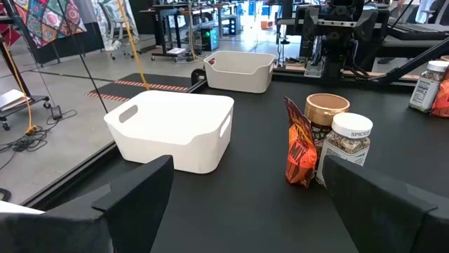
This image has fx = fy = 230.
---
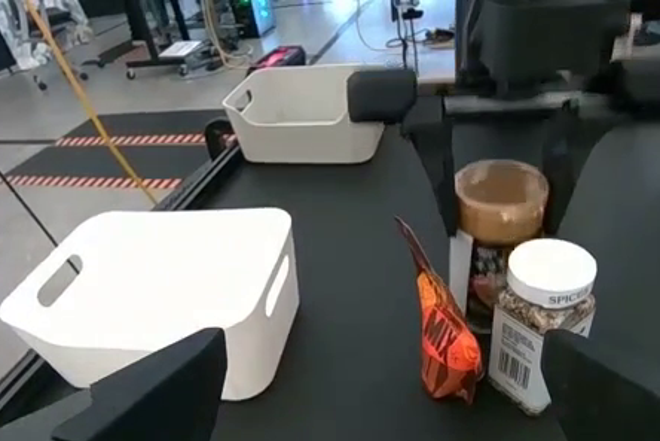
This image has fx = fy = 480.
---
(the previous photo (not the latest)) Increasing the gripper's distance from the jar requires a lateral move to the left.
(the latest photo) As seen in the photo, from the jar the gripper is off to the left.
